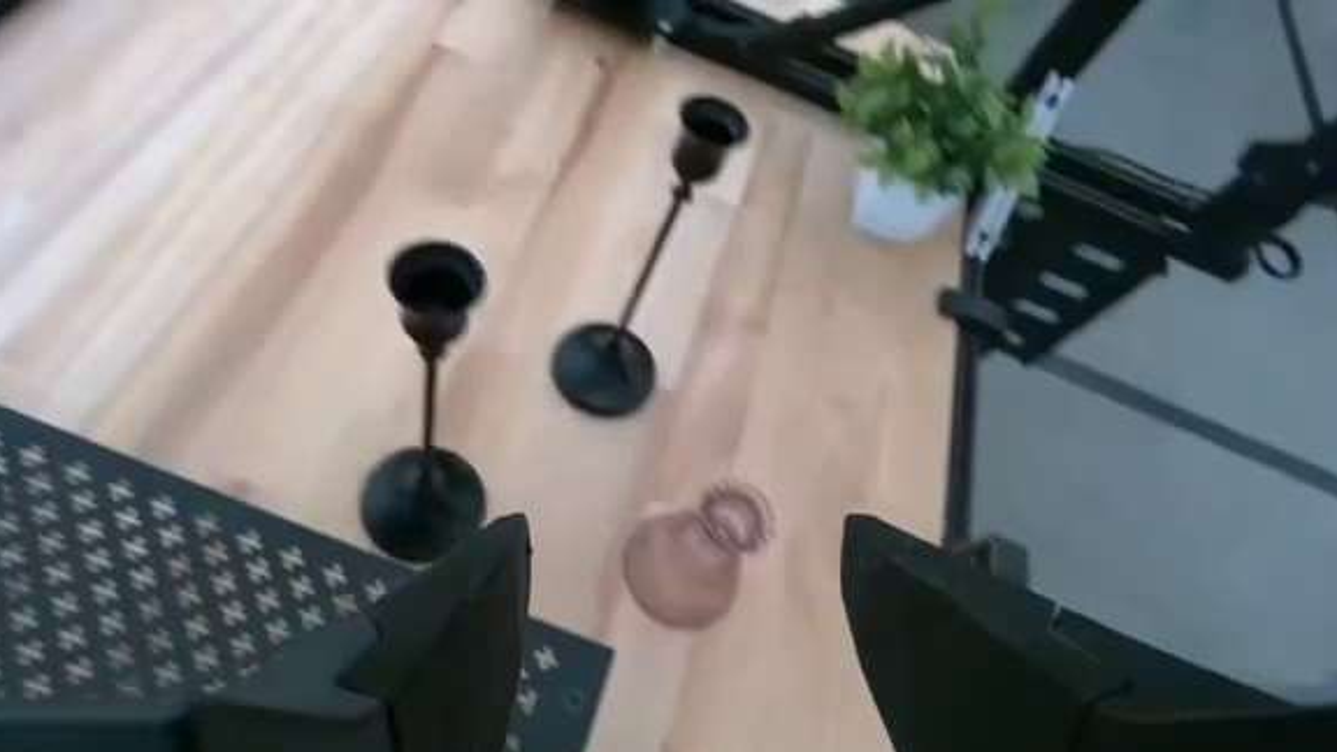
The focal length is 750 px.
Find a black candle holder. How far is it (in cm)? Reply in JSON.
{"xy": [604, 370], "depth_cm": 48.5}
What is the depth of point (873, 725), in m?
0.43
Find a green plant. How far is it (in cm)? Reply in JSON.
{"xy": [929, 107], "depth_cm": 52.4}
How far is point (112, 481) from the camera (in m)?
0.27
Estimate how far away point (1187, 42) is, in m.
2.90
